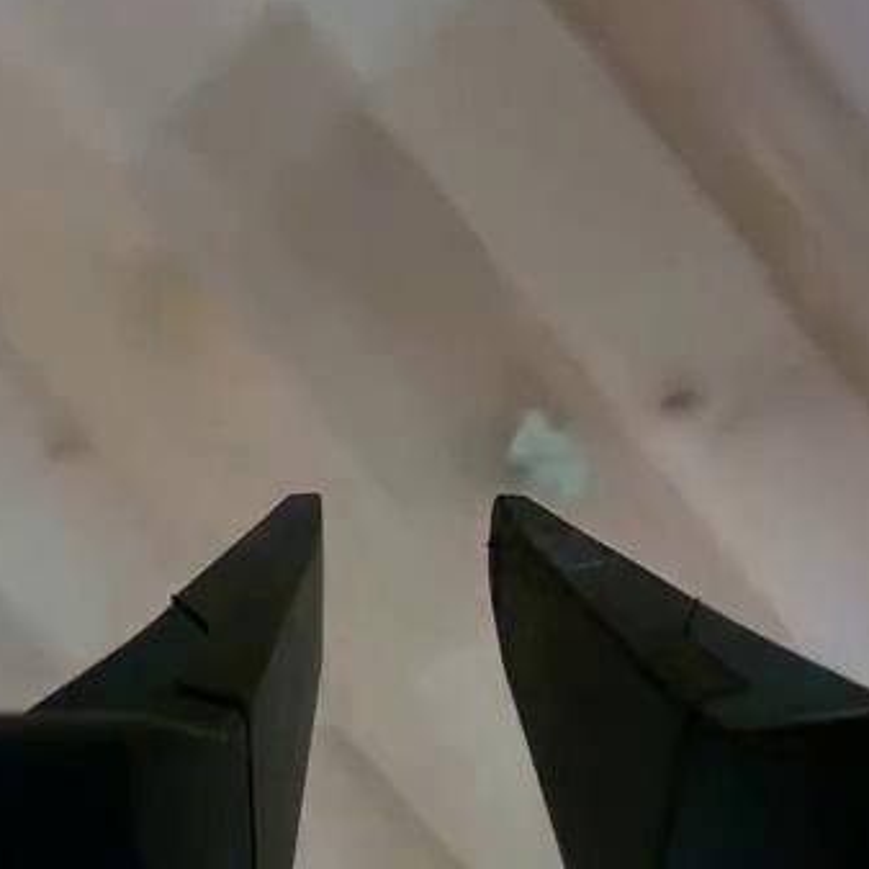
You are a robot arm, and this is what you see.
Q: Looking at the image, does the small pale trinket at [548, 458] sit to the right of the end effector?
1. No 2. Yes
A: 2
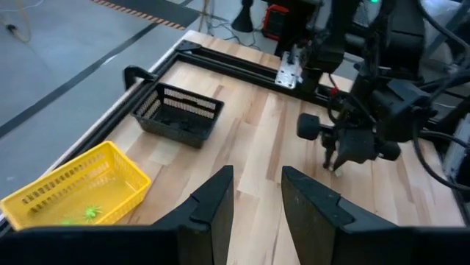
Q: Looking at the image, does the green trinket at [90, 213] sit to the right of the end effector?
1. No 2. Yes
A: 1
